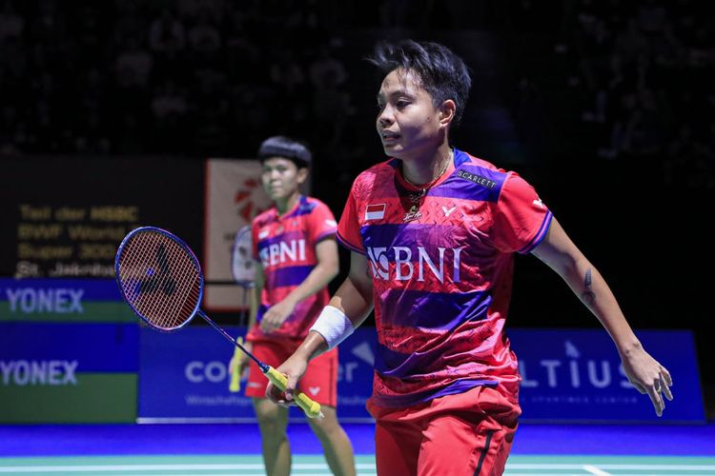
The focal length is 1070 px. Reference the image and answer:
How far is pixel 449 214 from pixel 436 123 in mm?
256

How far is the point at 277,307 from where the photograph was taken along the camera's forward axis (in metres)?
4.53

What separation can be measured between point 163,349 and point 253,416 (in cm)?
89

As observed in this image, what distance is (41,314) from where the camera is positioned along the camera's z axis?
8.38 m

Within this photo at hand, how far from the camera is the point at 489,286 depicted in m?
2.85

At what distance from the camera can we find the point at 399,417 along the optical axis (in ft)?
9.10

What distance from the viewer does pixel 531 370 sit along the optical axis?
859 cm

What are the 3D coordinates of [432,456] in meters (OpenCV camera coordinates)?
(0.19, 0.54, 2.65)

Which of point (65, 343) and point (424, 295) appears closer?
point (424, 295)

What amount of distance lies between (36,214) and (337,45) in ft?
17.8

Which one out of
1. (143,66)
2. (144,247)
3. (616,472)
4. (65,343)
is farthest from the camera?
(143,66)

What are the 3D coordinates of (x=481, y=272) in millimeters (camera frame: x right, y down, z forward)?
(328, 92, 2828)

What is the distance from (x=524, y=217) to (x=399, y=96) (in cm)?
46

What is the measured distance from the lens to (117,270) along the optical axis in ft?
9.73

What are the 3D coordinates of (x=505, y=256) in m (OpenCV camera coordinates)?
(0.40, 0.05, 2.90)

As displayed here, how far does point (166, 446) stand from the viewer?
283 inches

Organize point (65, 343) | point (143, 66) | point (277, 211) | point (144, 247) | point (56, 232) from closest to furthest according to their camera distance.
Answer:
point (144, 247) → point (277, 211) → point (65, 343) → point (56, 232) → point (143, 66)

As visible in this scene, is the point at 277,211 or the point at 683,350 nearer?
the point at 277,211

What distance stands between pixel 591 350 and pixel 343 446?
4.43 meters

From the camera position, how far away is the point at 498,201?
2.80 meters

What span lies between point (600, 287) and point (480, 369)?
373 mm

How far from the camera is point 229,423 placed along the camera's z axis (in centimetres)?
841

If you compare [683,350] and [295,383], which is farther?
[683,350]
